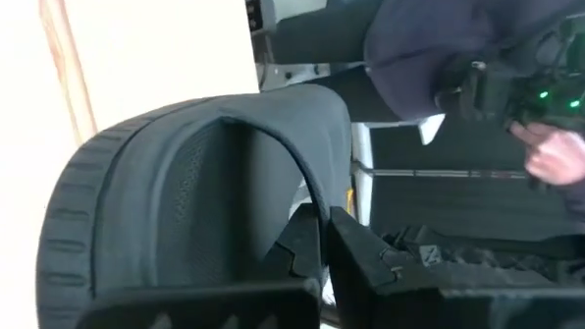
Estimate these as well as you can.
**Question:** the depth at the point at (472,166)? Use m.
**Answer:** ~1.94 m

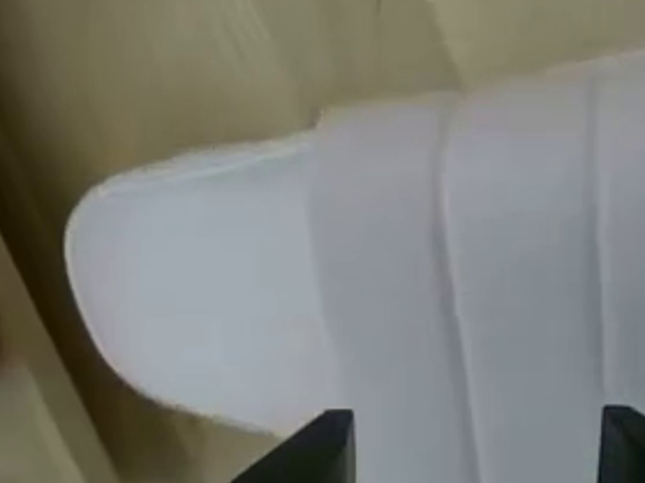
**Question:** the depth at the point at (156,197)? Use m.
**Answer:** ~0.21 m

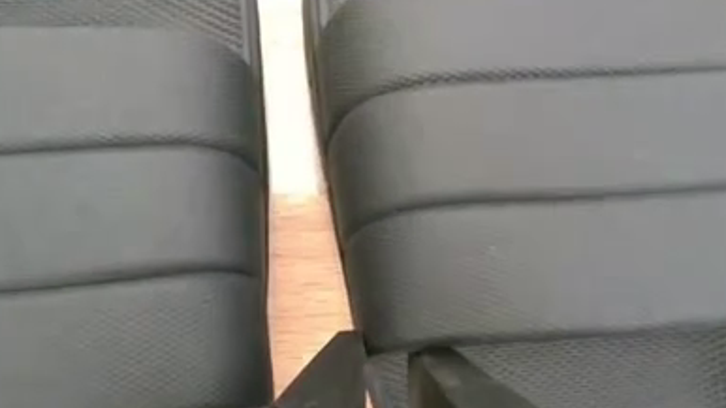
**Question:** the depth at the point at (326,57)? Use m.
**Answer:** ~0.13 m

